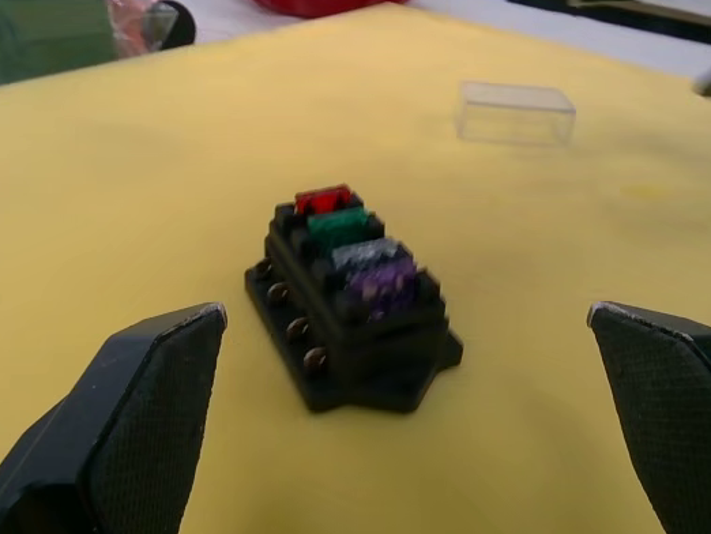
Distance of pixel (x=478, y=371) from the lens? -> From the viewpoint of this photo, pixel (x=478, y=371) is 0.166 m away.
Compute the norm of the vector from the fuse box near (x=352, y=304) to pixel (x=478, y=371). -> As the crow flies, the fuse box near (x=352, y=304) to pixel (x=478, y=371) is 0.050 m.
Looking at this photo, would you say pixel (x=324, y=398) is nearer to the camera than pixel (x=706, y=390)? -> No.
